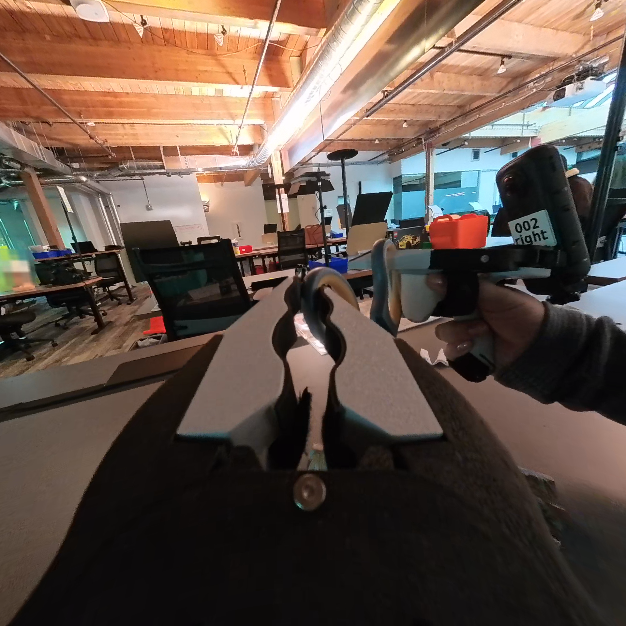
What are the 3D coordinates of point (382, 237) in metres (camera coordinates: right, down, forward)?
(0.551, -0.600, 2.088)

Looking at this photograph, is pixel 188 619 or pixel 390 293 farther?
pixel 390 293

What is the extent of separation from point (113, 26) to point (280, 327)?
194.08 inches

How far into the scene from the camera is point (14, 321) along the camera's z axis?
2.863 meters

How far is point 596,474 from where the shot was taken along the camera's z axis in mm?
206

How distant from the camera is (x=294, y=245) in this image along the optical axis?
4.129 meters

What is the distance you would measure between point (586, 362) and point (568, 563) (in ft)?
0.411

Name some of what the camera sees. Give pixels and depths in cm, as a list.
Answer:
- black office chair (190, 284): 123.6 cm

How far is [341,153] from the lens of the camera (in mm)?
3339

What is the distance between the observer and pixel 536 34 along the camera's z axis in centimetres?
392.3

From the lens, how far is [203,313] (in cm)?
133.9

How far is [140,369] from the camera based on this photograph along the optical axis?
1.555 ft

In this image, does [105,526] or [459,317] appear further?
[459,317]

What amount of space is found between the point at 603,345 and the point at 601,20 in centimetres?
703.2

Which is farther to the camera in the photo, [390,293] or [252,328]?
[390,293]

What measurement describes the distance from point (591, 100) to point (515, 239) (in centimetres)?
755.5

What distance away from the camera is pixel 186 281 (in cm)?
122.4

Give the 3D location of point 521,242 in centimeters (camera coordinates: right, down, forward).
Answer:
(19.0, -6.4, 24.0)
